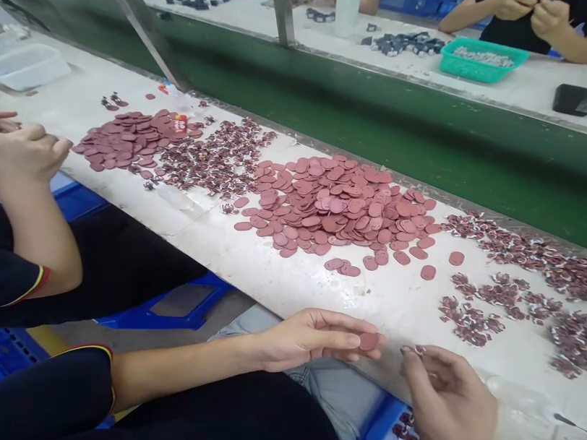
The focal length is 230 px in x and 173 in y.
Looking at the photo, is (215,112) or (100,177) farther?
(215,112)

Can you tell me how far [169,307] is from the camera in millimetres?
1082

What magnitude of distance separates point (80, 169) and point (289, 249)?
1.839 ft

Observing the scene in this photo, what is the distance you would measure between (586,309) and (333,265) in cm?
40.5

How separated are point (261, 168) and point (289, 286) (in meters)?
0.336

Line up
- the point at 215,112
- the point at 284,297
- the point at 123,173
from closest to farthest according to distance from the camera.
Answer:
the point at 284,297
the point at 123,173
the point at 215,112

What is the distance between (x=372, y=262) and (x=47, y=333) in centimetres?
191.5

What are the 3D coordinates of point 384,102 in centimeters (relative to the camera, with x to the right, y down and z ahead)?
(24.6, -41.3, 62.3)

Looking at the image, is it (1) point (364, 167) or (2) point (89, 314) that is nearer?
(1) point (364, 167)

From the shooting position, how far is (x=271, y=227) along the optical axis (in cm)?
43.6

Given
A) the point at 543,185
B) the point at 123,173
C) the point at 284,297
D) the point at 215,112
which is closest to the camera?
the point at 284,297

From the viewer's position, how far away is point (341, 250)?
1.299ft

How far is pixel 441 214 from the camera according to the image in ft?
1.350

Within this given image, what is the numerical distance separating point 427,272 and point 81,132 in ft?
2.949

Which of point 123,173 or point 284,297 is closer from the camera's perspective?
point 284,297

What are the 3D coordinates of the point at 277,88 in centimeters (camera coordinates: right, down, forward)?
(-3.8, -48.8, 69.3)

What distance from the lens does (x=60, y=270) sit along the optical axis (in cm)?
43.8

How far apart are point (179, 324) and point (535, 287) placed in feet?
3.766

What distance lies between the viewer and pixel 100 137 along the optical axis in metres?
0.616

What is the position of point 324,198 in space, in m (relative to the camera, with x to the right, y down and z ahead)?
(0.057, -0.051, 0.410)

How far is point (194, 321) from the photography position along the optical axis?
38.97 inches

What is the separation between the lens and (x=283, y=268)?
394 mm

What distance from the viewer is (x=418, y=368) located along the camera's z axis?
0.725 ft
